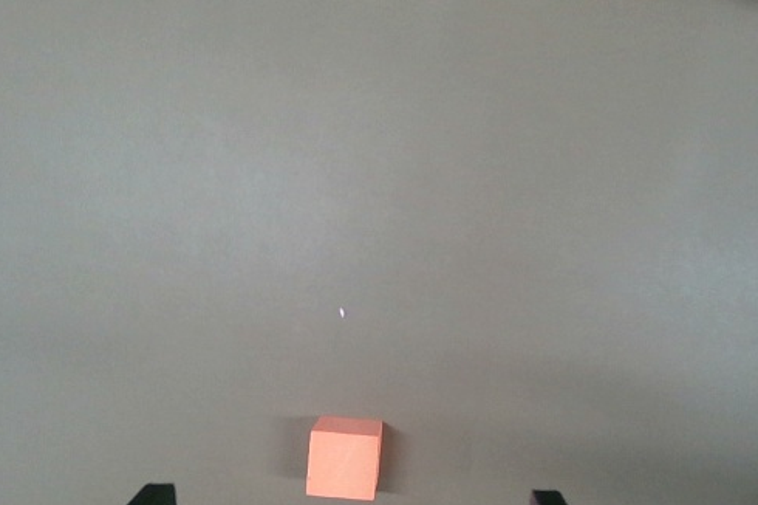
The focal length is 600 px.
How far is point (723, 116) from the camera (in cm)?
57.7
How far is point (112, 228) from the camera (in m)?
0.61
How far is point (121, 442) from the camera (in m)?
0.61
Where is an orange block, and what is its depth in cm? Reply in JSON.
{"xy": [344, 453], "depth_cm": 54.4}
